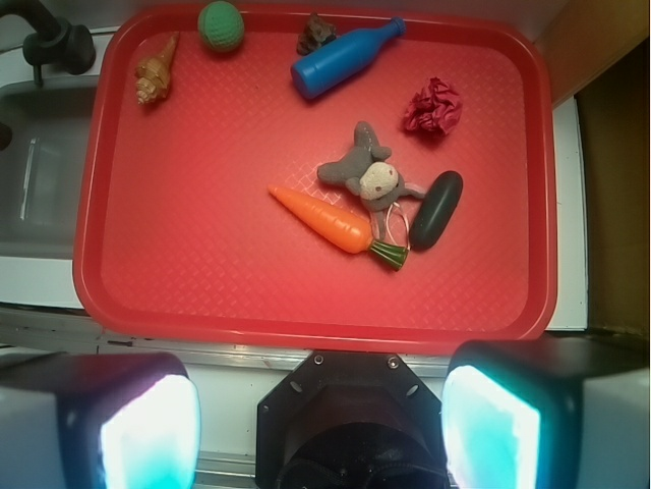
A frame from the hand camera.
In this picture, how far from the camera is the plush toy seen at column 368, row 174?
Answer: 10.2in
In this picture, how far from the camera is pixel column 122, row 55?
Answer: 12.0in
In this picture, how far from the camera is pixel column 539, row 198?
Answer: 11.0in
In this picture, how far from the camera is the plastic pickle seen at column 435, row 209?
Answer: 10.7in
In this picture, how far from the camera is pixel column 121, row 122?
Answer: 12.0in
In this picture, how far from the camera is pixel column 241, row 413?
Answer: 11.0in
